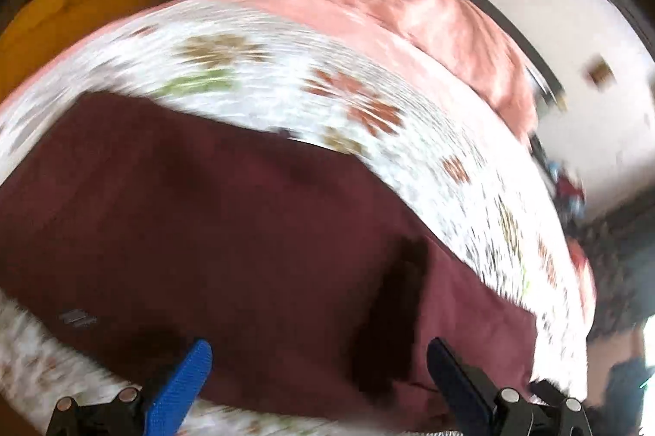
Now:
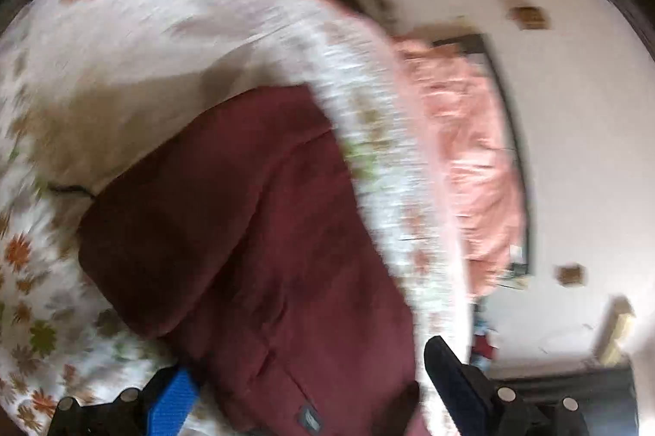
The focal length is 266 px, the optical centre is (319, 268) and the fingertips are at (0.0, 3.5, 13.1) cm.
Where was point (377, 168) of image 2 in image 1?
[237, 71]
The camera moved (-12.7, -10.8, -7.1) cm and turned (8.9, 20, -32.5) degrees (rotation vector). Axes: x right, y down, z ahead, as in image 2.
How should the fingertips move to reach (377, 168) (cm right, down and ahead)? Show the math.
Match in image 1: (237, 71)
Lens distortion: large, but it has little effect on this depth
Without the rotation = (237, 71) rotated by (-8.9, -20, 32.5) degrees = (257, 75)
Parallax in x = 257 - 377 = -120 px
Pixels from centre = 257 - 319 = -62 px
Depth = (focal length * move right - pixels from centre * move ahead) / parallax = (266 * (-12.7) - (-62) * (-7.1)) / (-120) = (-3378.2 - 440.2) / (-120) = -3818.4 / (-120) = 31.8 cm
Right of the camera ~ 7.5 cm
Down from the camera ~ -12.9 cm
From the fingertips = (right, down, depth) - fingertips = (7.5, -12.9, 31.8) - (0.0, 3.5, 13.1) = (7.5, -16.4, 18.7) cm
Between the fingers? no
